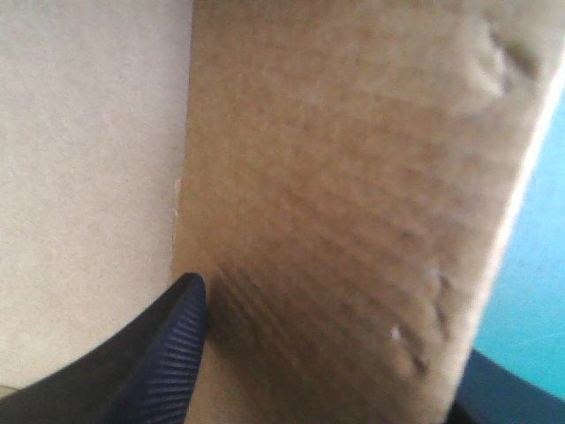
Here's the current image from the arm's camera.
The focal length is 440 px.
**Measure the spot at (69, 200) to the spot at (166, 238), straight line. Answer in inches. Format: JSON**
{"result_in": 1.5}

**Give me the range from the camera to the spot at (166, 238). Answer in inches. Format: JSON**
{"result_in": 6.8}

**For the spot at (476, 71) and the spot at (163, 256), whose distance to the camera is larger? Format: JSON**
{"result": "spot at (163, 256)"}

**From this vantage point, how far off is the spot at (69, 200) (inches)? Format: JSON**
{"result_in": 6.6}

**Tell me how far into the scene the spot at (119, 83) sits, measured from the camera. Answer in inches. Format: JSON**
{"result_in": 6.2}

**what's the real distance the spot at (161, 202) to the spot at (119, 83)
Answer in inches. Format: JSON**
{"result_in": 1.8}

